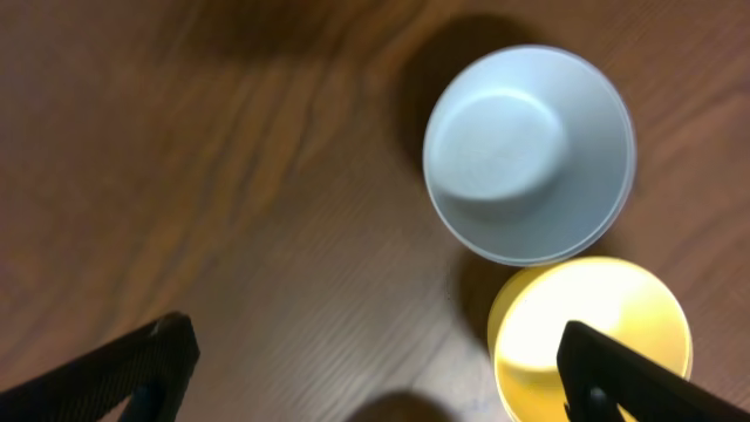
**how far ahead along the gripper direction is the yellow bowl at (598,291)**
13.9 centimeters

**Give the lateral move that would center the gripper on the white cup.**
10.5 centimeters right

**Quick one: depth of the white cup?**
25.4 centimeters

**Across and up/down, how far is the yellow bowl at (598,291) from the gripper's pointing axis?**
15.3 centimeters right, 8.6 centimeters down

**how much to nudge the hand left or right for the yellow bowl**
15.3 centimeters right

